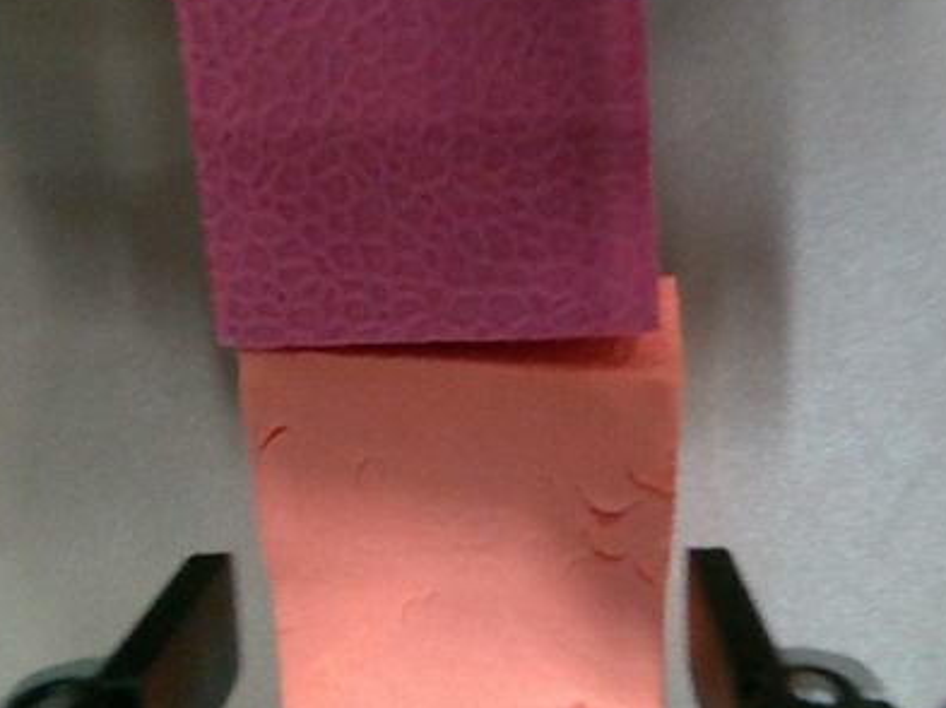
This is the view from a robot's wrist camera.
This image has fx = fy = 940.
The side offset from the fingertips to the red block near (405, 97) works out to 0.5cm to the left.
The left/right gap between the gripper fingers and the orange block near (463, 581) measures 0.2cm to the right.
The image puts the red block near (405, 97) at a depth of 12.4cm.
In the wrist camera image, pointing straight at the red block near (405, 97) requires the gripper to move up.
